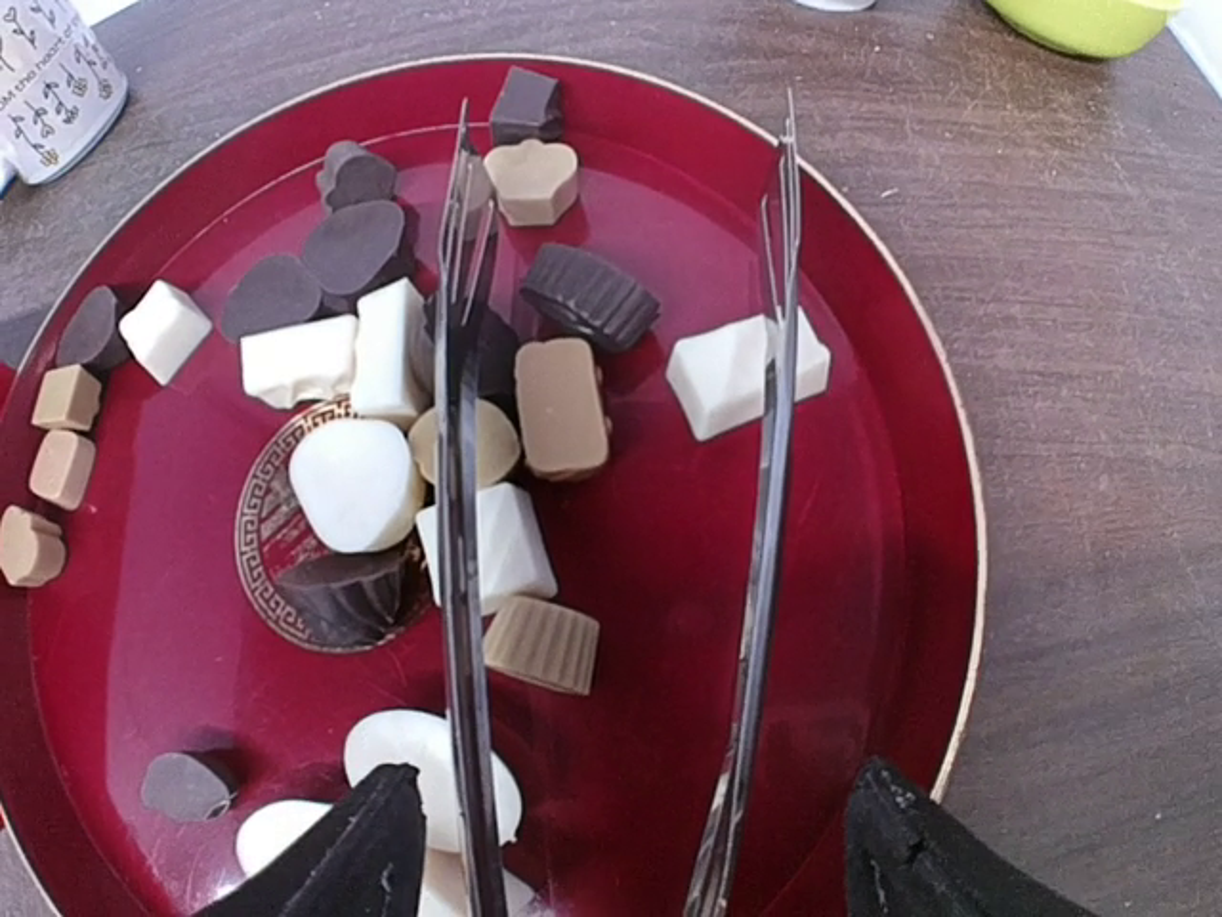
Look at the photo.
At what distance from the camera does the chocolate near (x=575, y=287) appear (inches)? approx. 5.9 in
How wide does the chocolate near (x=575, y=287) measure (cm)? approx. 1.8 cm
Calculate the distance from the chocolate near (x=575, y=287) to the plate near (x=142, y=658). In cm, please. approx. 16.4 cm
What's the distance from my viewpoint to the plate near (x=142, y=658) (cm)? approx. 14.8 cm
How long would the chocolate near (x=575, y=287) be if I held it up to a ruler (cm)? approx. 3.2 cm
